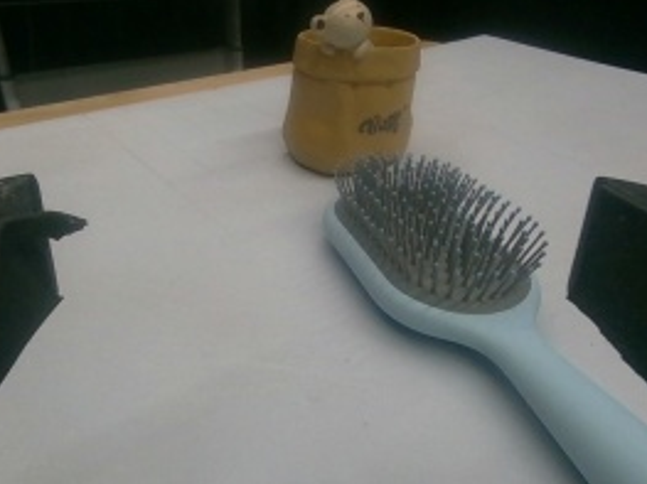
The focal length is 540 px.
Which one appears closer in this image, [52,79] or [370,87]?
[370,87]

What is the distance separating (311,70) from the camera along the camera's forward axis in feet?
1.01

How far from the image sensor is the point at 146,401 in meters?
0.18

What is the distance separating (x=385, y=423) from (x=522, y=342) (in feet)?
0.18

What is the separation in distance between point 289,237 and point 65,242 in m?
0.11

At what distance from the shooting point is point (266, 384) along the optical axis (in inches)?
7.50

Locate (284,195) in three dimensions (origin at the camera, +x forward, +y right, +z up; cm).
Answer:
(31.2, -2.4, 2.7)

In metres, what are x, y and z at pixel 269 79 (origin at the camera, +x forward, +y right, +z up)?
(0.513, -0.053, 0.158)

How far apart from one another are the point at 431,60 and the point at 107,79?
1.37 m

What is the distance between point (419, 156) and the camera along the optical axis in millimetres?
370

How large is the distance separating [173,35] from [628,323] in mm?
1974

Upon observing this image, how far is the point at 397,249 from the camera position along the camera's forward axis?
217 millimetres

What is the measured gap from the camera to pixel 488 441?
0.18 m

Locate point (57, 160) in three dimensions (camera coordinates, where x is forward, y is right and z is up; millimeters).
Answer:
(334, -173, 53)

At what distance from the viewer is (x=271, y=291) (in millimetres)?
236

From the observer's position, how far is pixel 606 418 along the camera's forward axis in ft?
0.53

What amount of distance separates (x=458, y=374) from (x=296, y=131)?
0.614 ft

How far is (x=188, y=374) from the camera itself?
191mm

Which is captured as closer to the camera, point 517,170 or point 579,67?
point 517,170

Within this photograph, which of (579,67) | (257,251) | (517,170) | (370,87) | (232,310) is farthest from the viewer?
(579,67)

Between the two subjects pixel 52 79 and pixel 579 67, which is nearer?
pixel 579 67

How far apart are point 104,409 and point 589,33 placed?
819 mm

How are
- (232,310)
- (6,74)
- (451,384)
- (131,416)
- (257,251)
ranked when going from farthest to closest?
(6,74), (257,251), (232,310), (451,384), (131,416)
